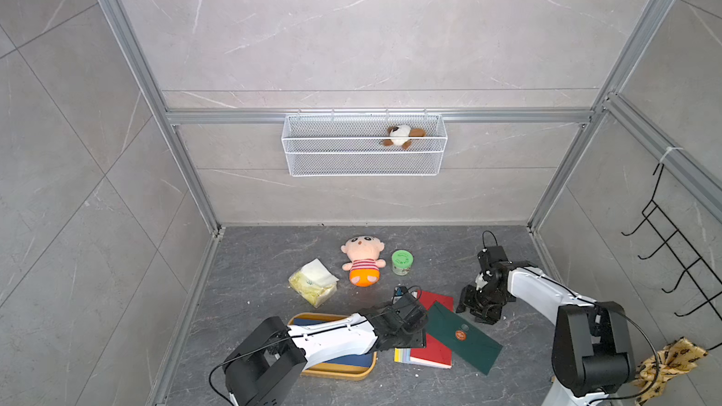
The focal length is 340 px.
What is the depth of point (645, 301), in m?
0.818
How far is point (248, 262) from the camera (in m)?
1.121
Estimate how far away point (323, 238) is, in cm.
118.9
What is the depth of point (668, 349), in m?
0.676
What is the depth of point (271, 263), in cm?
112.1
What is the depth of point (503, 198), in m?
1.186
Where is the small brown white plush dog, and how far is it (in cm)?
(395, 131), 89.1 cm
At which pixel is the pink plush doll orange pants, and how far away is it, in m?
(363, 250), 1.050 m
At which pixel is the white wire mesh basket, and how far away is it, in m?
(387, 144), 0.899 m
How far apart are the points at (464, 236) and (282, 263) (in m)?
0.644
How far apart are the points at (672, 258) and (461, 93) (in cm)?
61.8
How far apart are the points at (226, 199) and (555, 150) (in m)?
1.088
